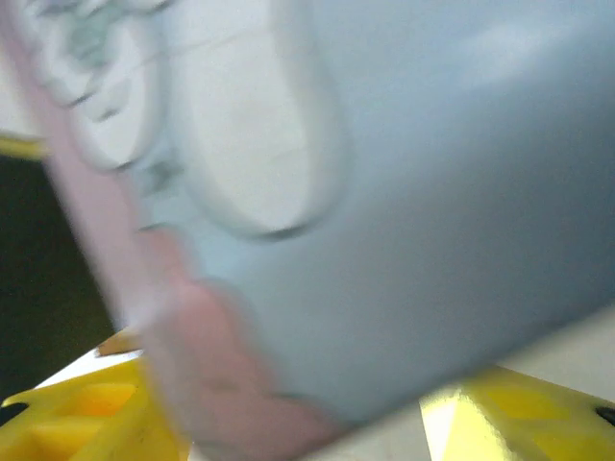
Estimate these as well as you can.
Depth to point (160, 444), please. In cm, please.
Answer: Roughly 7.1 cm.
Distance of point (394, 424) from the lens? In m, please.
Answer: I'd estimate 0.113 m.
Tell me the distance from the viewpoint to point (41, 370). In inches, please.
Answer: It's about 3.3 in away.
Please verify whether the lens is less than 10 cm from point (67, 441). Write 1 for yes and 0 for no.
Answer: 1
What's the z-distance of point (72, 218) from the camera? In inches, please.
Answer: 3.0 in.
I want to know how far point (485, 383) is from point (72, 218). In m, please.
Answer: It's about 0.088 m.
